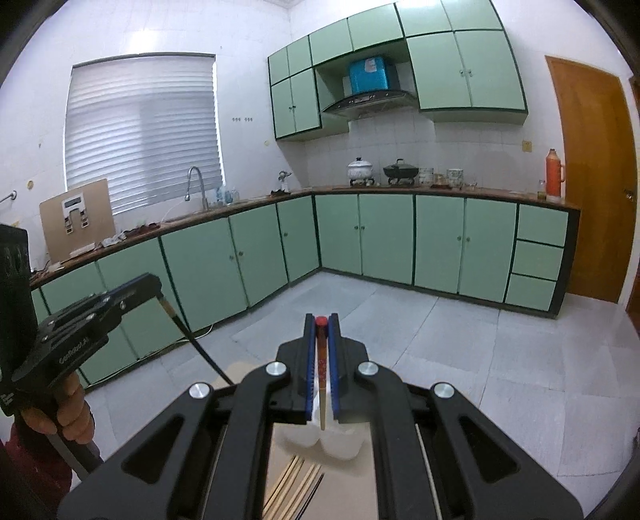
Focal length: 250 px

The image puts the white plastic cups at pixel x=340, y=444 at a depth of 0.30 meters.
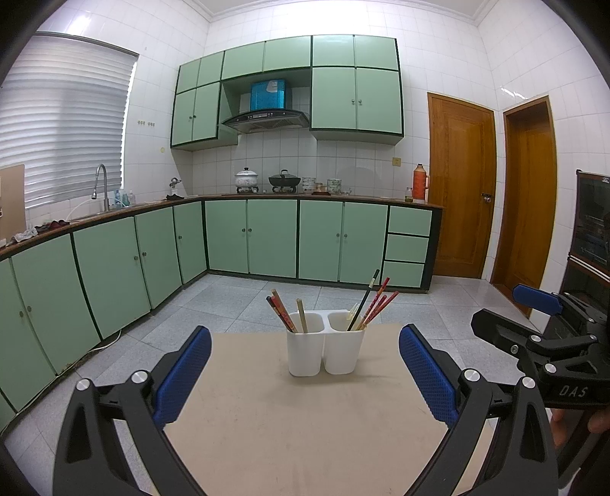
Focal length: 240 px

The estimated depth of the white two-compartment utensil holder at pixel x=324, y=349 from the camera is 0.43 meters.
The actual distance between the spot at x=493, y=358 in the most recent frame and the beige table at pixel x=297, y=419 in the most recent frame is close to 1.42 meters.
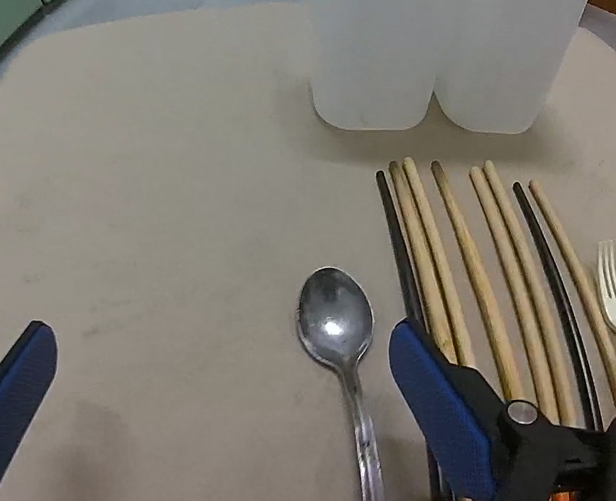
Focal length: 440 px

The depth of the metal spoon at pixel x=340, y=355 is 0.15 meters.
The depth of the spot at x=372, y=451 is 0.14 meters.
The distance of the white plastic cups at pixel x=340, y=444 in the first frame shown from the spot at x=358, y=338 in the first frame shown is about 1.13 meters.
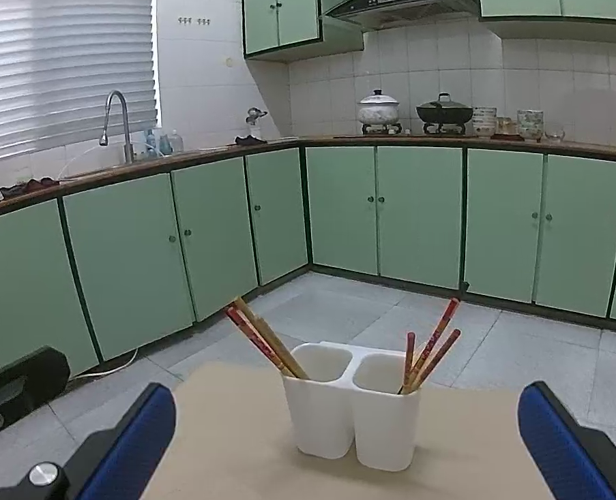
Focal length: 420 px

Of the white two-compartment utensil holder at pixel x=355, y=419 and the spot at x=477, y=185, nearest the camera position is the white two-compartment utensil holder at pixel x=355, y=419.
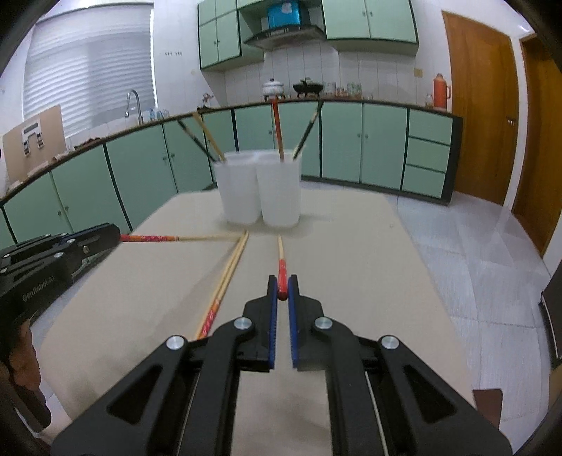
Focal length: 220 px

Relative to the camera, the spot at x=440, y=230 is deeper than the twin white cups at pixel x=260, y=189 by 0.82 meters.
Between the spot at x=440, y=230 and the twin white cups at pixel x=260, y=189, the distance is 1.38 meters.
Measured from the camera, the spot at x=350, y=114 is 1.48 meters away.
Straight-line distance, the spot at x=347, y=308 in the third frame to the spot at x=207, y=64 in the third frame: 0.19 meters.
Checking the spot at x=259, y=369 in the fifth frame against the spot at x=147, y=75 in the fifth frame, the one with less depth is the spot at x=259, y=369 in the fifth frame.
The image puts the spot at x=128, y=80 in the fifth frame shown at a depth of 1.25 meters.
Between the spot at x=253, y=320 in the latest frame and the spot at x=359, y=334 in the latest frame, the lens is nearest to the spot at x=253, y=320 in the latest frame.
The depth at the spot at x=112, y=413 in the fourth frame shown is 1.31 meters.
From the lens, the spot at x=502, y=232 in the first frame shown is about 1.23 meters away.
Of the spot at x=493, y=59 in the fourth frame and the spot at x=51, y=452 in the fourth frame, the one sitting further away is the spot at x=493, y=59 in the fourth frame.
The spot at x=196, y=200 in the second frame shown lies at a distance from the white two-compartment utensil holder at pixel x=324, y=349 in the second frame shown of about 1.96 meters.
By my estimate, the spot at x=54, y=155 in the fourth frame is 1.73 meters from the camera.
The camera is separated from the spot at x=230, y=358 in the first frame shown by 1.30 meters.
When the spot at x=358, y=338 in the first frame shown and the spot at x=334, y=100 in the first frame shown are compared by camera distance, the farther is the spot at x=334, y=100 in the first frame shown.
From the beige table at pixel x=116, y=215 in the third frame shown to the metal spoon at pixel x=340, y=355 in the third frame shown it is 0.12 meters.
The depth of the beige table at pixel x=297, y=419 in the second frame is 0.34 meters.
